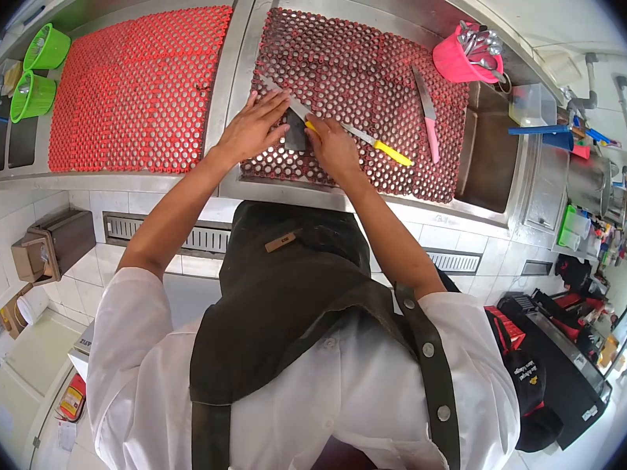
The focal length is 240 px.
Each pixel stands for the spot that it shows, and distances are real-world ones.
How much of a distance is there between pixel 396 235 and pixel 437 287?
0.115 meters

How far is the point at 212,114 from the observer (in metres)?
0.445

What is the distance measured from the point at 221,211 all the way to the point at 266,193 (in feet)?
3.144

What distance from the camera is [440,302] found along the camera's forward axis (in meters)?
0.308

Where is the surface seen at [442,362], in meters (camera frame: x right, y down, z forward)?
(0.114, 0.112, 0.170)

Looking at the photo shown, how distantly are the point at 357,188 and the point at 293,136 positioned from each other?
0.181 metres

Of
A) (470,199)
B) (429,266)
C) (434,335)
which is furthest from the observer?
(470,199)

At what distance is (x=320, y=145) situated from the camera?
43.2 centimetres

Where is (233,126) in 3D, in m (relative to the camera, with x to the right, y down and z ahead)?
(-0.148, -0.203, 0.403)

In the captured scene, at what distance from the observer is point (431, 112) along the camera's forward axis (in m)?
0.503

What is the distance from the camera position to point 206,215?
134.7 centimetres

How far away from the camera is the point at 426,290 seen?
0.364 m

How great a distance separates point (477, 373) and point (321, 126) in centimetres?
43.8

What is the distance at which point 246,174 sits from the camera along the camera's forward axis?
508mm

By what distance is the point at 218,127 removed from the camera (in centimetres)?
45.4

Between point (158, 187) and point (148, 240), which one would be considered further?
point (158, 187)

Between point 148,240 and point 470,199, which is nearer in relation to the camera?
point 148,240

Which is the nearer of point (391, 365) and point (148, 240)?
point (391, 365)

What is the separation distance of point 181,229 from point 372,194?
334 mm

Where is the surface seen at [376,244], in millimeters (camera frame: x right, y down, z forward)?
(107, 16, 404)

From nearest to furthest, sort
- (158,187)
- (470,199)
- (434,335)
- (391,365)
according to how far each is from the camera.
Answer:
(391,365)
(434,335)
(158,187)
(470,199)

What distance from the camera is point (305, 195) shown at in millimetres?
548

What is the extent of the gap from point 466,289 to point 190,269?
2.262 m
